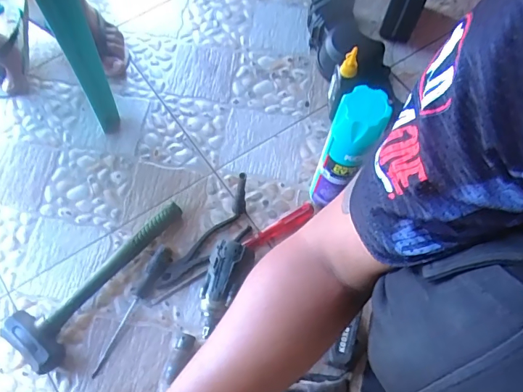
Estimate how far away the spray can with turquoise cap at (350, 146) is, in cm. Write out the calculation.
Edges: (370, 86), (321, 207)
True size parallel to the image plane ≈ 18.9 cm
Size in pixels = √((370 - 321)² + (207 - 86)²) = 131 px
Focal length ≈ 430 px
Depth = focal length × true size / size in pixels = 430 × 18.9 / 131 = 62.0 cm
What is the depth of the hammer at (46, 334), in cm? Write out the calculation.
Edges: (1, 335), (181, 209)
True size parallel to the image plane ≈ 34.7 cm
Size in pixels = √((181 - 1)² + (335 - 209)²) = 220 px
Depth = focal length × true size / size in pixels = 430 × 34.7 / 220 = 67.8 cm
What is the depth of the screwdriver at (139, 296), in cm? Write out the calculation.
Edges: (172, 251), (91, 375)
True size parallel to the image plane ≈ 23.5 cm
Size in pixels = √((172 - 91)² + (375 - 251)²) = 148 px
Depth = focal length × true size / size in pixels = 430 × 23.5 / 148 = 68.3 cm
